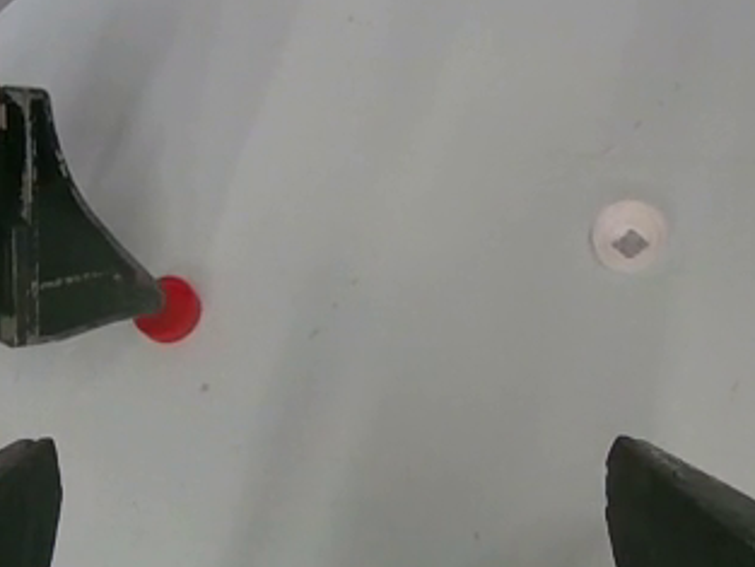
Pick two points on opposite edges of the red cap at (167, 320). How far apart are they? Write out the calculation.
True span ≈ 3.1 cm
Edge pixels: (154, 341), (189, 286)
Span in the image = √((189 − 154)² + (341 − 286)²) = 65 px
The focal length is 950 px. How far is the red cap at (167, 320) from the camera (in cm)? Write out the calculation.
Depth = focal length × true span ÷ span in the image = 950 × 3.1 ÷ 65 = 45.3 cm
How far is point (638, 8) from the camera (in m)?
0.460
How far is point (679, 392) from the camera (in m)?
0.379
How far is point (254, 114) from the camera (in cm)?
50.2
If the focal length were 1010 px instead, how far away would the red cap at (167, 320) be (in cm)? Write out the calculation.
Depth = focal length × true span ÷ span in the image = 1010 × 3.1 ÷ 65 = 48.2 cm
